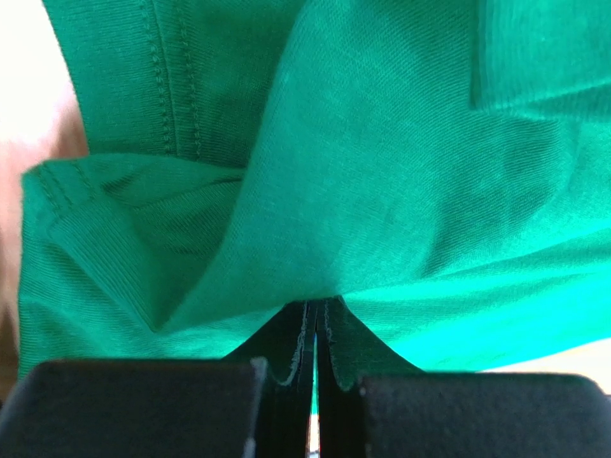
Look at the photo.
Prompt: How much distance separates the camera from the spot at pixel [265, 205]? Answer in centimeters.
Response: The depth is 11.6 centimeters.

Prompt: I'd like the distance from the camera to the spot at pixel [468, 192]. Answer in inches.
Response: Roughly 5.4 inches from the viewpoint.

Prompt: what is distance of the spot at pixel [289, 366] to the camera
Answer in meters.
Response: It's roughly 0.072 meters from the lens.

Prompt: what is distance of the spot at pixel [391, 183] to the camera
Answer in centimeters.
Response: Roughly 12.8 centimeters.

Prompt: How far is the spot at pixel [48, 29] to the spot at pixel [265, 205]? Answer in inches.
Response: Around 2.5 inches.

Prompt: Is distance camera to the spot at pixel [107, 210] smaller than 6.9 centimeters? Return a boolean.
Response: False

